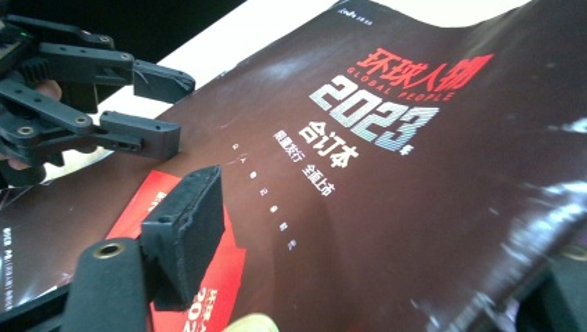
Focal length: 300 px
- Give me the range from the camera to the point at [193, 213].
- 7 cm
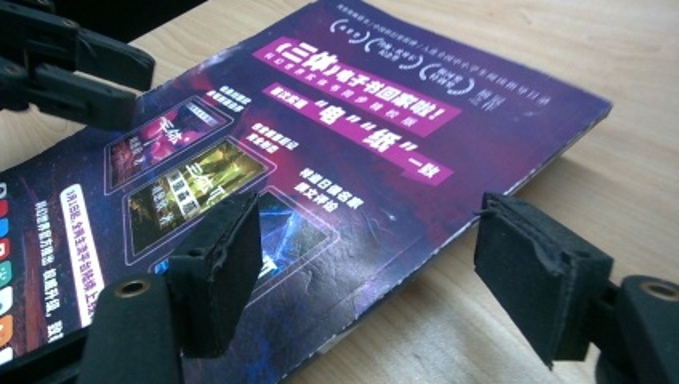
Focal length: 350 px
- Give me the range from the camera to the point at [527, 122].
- 14 cm
